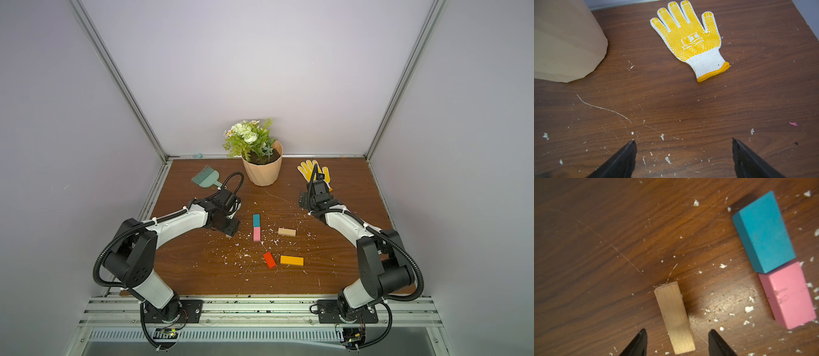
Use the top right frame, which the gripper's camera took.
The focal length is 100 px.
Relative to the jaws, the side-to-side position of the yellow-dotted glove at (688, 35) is 0.015 m to the right.
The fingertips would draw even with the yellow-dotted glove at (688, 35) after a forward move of 0.205 m.
